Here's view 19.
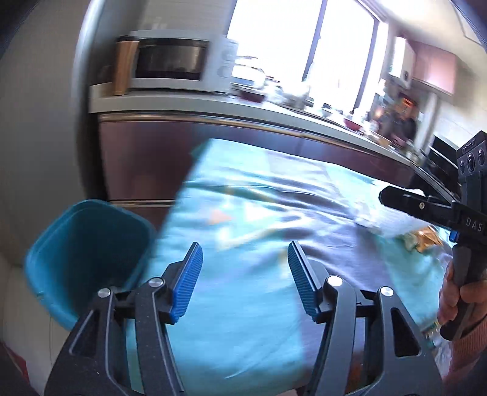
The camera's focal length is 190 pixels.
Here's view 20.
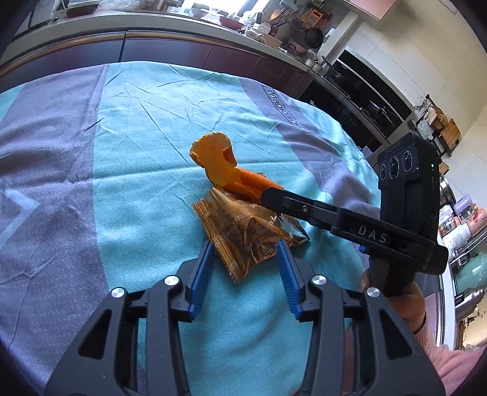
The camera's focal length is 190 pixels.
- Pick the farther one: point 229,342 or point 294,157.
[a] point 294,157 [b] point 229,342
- [a] point 294,157
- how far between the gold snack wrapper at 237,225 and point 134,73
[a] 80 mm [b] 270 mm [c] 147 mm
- [b] 270 mm
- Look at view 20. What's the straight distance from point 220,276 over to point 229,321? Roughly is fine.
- 32 mm
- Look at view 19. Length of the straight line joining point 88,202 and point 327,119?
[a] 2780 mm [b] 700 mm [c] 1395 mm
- [c] 1395 mm
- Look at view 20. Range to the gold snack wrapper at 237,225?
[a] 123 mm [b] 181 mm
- [a] 123 mm
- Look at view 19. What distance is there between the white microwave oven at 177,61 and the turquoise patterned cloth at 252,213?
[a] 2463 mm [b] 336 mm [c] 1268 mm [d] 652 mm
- [d] 652 mm
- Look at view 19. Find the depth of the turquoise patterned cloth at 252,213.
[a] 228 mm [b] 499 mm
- [a] 228 mm
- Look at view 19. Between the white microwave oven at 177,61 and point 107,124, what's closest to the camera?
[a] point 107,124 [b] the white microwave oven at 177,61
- [a] point 107,124
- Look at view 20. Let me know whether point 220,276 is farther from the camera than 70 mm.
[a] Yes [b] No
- [a] Yes
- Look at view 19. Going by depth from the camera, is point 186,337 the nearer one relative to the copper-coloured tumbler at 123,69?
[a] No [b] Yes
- [b] Yes
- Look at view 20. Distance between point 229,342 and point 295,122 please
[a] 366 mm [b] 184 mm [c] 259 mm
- [a] 366 mm
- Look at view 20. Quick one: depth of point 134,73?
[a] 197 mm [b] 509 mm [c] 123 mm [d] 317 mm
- [a] 197 mm
